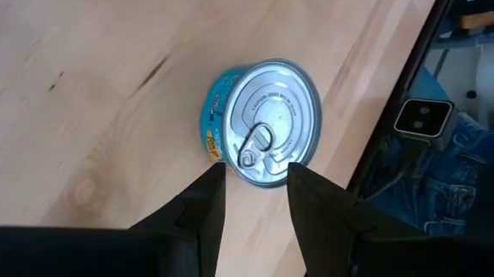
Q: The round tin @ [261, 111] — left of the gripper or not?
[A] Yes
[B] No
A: [B]
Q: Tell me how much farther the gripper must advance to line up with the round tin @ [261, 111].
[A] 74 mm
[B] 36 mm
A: [A]
